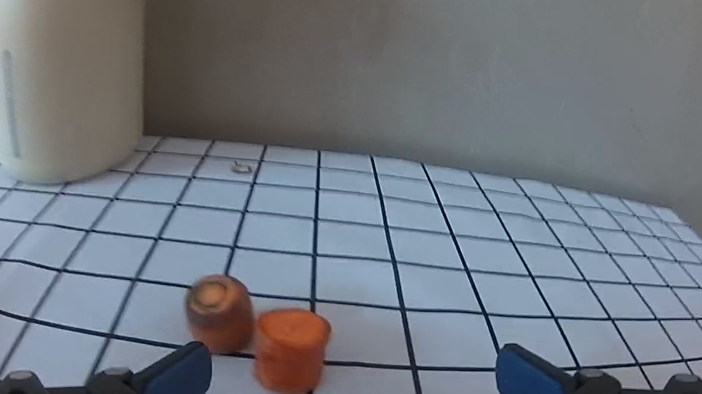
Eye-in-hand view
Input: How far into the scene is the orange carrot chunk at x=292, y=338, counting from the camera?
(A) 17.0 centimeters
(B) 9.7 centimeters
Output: A
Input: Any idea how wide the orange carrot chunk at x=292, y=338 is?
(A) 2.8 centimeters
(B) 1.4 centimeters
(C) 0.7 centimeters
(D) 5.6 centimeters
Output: A
